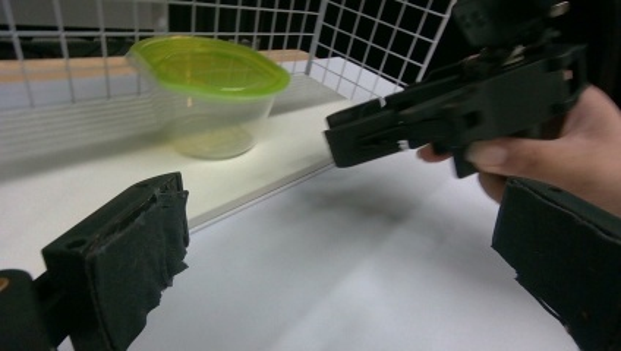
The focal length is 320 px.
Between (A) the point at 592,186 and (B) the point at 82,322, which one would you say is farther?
(A) the point at 592,186

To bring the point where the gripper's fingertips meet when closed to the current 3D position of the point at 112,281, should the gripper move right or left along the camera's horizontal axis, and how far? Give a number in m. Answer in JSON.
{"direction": "left", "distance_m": 0.047}

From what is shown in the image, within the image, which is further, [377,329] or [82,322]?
[377,329]

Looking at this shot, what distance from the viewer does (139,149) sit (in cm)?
22.7

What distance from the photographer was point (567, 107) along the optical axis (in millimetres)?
156

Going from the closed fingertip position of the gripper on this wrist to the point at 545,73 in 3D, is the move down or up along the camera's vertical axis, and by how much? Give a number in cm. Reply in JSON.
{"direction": "up", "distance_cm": 5.6}

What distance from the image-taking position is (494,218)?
304 mm

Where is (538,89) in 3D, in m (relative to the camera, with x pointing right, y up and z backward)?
(0.110, 0.041, -0.152)

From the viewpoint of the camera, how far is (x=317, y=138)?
309 mm

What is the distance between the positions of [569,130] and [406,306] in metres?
0.136

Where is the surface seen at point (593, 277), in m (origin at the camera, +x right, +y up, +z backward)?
(0.058, -0.021, -0.065)

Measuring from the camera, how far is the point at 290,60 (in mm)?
542

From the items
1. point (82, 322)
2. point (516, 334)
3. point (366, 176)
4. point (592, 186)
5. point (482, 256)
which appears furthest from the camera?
point (366, 176)

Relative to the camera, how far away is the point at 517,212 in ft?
0.270

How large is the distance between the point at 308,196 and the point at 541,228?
0.629ft

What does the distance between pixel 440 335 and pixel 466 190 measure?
0.615 feet

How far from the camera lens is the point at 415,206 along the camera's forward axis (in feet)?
0.940

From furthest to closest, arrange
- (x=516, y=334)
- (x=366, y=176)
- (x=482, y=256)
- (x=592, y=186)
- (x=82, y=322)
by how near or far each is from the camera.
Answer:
(x=366, y=176)
(x=482, y=256)
(x=516, y=334)
(x=592, y=186)
(x=82, y=322)

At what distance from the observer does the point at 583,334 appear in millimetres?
67

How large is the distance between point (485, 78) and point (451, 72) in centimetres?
6.0

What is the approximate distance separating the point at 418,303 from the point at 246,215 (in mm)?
127

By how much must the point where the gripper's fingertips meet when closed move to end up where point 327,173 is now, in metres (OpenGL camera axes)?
(0.006, 0.010, -0.179)

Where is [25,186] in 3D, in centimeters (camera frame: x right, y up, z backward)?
(-16.0, -0.6, -17.7)

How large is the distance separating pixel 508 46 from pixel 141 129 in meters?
0.257

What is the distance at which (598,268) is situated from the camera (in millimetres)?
64

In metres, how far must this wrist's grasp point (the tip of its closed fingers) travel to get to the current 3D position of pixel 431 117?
0.078
